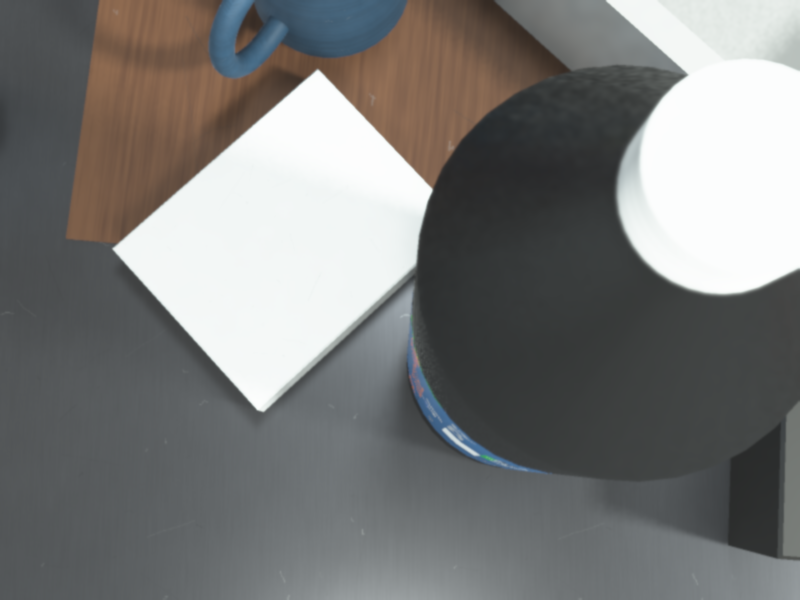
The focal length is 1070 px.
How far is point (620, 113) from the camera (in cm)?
18.3
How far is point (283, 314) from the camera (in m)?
0.43
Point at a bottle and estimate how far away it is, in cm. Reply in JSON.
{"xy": [615, 274], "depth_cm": 17.0}
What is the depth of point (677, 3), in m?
0.47
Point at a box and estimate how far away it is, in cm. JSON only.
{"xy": [284, 240], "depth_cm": 43.9}
